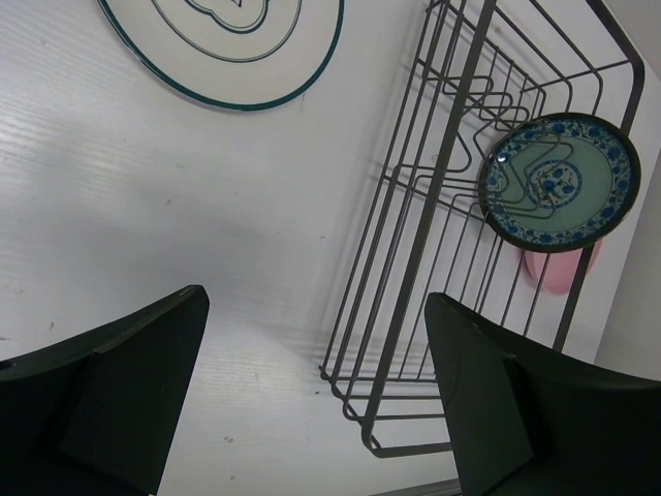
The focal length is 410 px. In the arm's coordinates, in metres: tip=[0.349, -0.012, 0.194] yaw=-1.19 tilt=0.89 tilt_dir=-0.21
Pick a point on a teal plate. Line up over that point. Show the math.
Teal plate: at (561, 180)
Where the gripper would land: (183, 237)
Error right in the image ≈ 0.366 m
Error up in the image ≈ 0.042 m
Image right, in the arm's axes = (cos(yaw), sin(yaw)) = (cos(-1.19), sin(-1.19)) = (0.372, -0.928)
Image up, in the arm's axes = (-sin(yaw), cos(yaw)) = (0.928, 0.372)
Move = error right × image right + error up × image up = 0.366 × (0.372, -0.928) + 0.042 × (0.928, 0.372) = (0.175, -0.324) m
Target = tip + move = (0.349, -0.012) + (0.175, -0.324) = (0.524, -0.336) m
Distance to move = √(0.175² + (-0.324)²) = 0.368 m
Lined up already (within 0.02 m)? 0.368 ≥ 0.02, so no
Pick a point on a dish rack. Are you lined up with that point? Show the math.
Dish rack: at (499, 64)
Where the gripper would land: (183, 237)
Error right in the image ≈ 0.351 m
Error up in the image ≈ 0.170 m
Image right, in the arm's axes = (cos(yaw), sin(yaw)) = (cos(-1.19), sin(-1.19)) = (0.372, -0.928)
Image up, in the arm's axes = (-sin(yaw), cos(yaw)) = (0.928, 0.372)
Move = error right × image right + error up × image up = 0.351 × (0.372, -0.928) + 0.170 × (0.928, 0.372) = (0.288, -0.262) m
Target = tip + move = (0.349, -0.012) + (0.288, -0.262) = (0.637, -0.274) m
Distance to move = √(0.288² + (-0.262)²) = 0.389 m
Lined up (within 0.02 m)? 0.389 ≥ 0.02, so no
